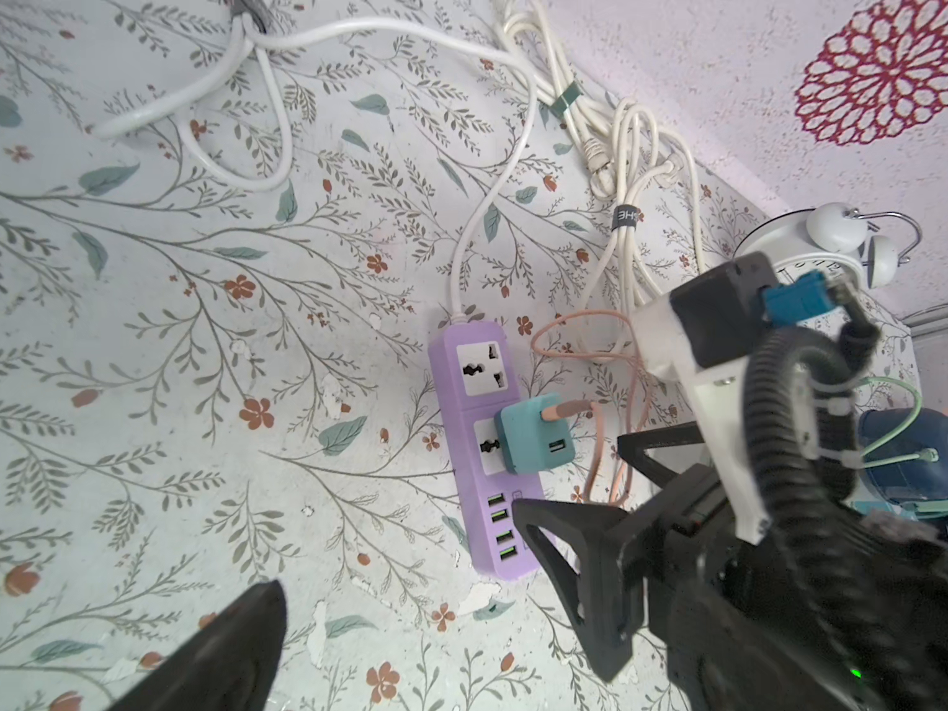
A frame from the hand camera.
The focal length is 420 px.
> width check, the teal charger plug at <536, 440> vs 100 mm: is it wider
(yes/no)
no
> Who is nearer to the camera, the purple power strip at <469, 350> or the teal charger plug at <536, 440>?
The teal charger plug, by the look of it.
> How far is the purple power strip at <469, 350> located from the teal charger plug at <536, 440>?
Straight line: 78 mm.
